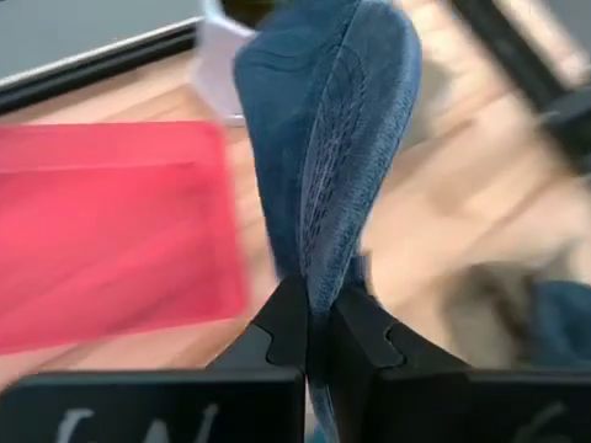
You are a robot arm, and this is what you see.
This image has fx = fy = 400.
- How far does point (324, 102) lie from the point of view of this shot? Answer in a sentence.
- The camera is separated from point (324, 102) by 11.1 cm.
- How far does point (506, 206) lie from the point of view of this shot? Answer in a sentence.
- The camera is separated from point (506, 206) by 55.0 cm.
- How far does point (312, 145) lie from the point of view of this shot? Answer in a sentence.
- The camera is separated from point (312, 145) by 11.2 cm.
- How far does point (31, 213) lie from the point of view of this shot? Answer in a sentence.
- The camera is separated from point (31, 213) by 36.8 cm.
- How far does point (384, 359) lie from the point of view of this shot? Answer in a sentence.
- The camera is separated from point (384, 359) by 6.3 cm.
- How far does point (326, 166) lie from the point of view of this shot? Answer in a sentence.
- The camera is separated from point (326, 166) by 10.2 cm.
